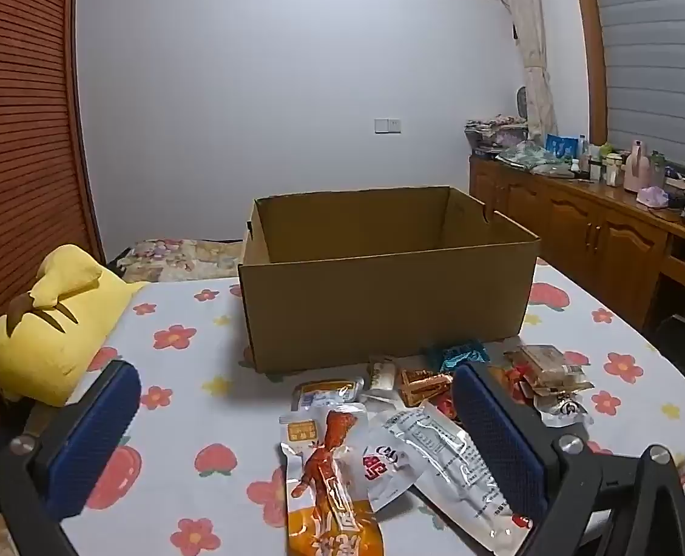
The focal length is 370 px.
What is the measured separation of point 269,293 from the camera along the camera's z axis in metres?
0.323

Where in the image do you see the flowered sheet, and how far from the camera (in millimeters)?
(190, 339), 417 millimeters

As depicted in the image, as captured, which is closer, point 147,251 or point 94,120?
point 147,251

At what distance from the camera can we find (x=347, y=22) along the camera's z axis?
1.826 metres

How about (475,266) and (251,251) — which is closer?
(475,266)

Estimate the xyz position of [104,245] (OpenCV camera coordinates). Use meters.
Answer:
(-1.554, -0.195, 2.077)

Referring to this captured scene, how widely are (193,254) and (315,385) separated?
118.9 centimetres

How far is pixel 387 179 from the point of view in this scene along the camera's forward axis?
228.7 cm

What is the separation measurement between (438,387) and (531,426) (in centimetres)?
25.8

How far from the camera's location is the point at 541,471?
0.063 meters

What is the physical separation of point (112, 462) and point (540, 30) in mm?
2579

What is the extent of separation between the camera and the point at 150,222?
2.091 meters

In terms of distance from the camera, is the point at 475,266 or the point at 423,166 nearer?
the point at 475,266

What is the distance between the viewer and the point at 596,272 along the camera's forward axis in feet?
4.436

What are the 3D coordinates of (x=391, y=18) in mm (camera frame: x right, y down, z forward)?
(348, -1560, 1856)

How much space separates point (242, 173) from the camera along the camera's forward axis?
2093mm

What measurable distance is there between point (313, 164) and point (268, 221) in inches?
68.34

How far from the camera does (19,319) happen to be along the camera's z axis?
1.503 feet
